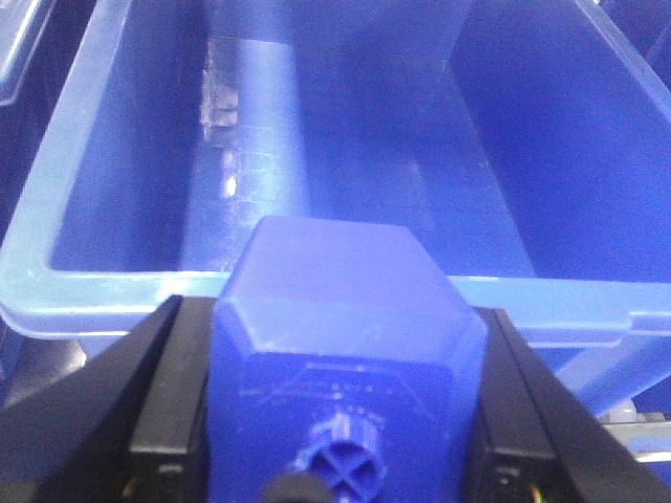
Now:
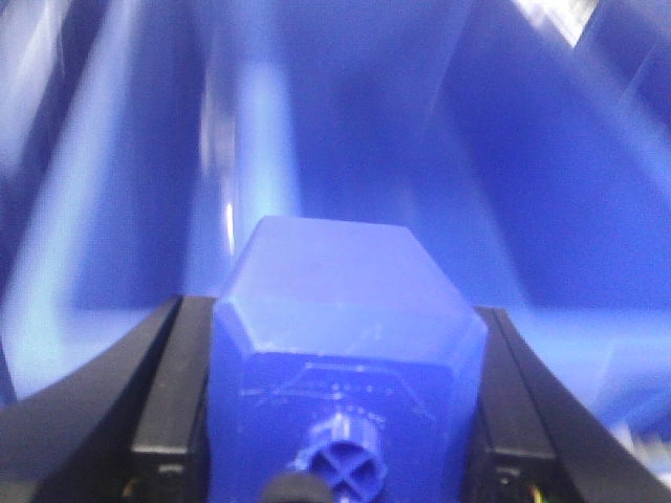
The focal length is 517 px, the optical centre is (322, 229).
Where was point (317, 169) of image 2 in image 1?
[321, 135]
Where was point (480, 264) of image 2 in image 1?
[486, 235]
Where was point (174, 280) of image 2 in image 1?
[174, 243]
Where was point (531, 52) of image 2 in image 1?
[547, 16]
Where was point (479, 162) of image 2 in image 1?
[489, 132]
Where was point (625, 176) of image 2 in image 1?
[641, 145]
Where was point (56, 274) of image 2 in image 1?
[48, 227]
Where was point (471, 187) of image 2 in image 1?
[479, 156]
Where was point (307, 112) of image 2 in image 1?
[313, 76]
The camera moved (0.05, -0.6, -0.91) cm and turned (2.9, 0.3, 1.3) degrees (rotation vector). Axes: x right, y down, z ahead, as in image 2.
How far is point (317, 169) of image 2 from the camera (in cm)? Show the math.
In image 1: (321, 135)
Lens distortion: small
Corrected for the turn = (321, 135) rotated by (-2.9, -0.3, -1.3) degrees = (316, 162)
Disparity in y = 162 - 169 = -7 px, too small to triangulate
Depth: about 51.9 cm
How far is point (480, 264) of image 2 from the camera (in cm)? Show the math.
In image 1: (486, 235)
Lens distortion: small
Corrected for the turn = (486, 235) rotated by (-2.9, -0.3, -1.3) degrees = (484, 257)
Disparity in y = 257 - 264 = -7 px, too small to triangulate
Depth: about 45.7 cm
